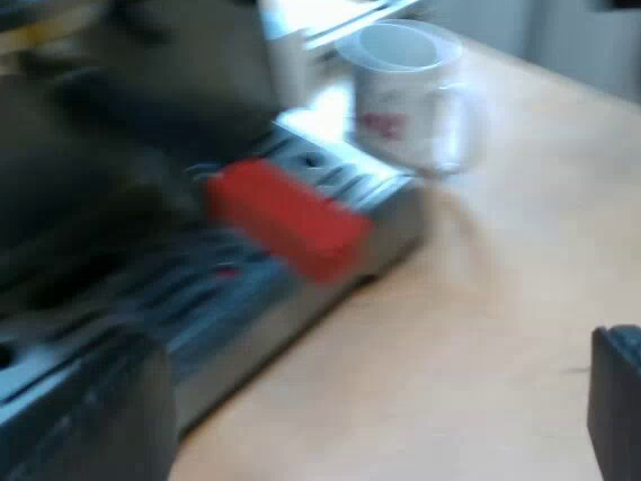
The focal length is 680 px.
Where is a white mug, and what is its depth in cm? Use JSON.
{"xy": [386, 126], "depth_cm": 51.9}
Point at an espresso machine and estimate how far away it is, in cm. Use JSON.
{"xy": [147, 297], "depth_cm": 35.4}
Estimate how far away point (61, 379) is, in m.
0.31
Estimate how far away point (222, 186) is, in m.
0.21
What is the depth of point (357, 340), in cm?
41.4
